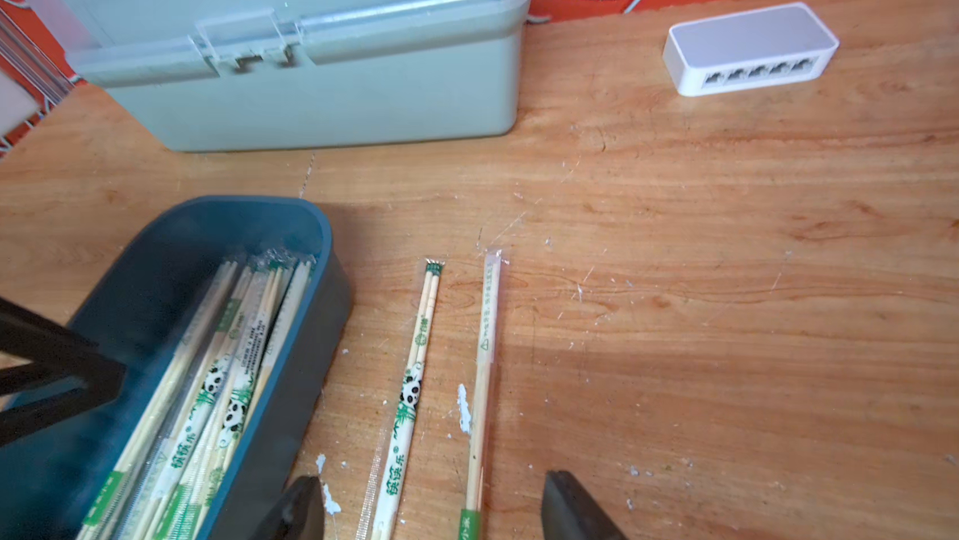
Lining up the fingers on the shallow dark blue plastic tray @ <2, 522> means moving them 24.3 centimetres to the left and 12.4 centimetres down.
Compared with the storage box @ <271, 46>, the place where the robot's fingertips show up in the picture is lower.
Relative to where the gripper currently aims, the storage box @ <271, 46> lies 12.8 centimetres to the left and 10.4 centimetres up.
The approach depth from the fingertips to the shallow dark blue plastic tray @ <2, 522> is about 6.9 centimetres.
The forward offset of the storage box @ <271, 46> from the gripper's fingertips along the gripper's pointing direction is 27.5 centimetres.
